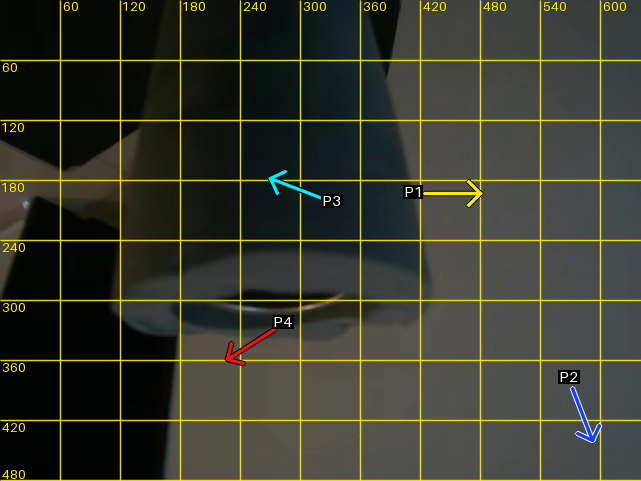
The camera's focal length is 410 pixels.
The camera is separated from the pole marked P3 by 5 in.
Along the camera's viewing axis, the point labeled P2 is 15 in out.
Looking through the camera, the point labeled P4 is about 24 in away.
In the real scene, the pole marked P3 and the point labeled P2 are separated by 16 in, point to point.
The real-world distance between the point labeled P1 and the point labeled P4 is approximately 17 in.
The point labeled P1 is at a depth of 20 in.
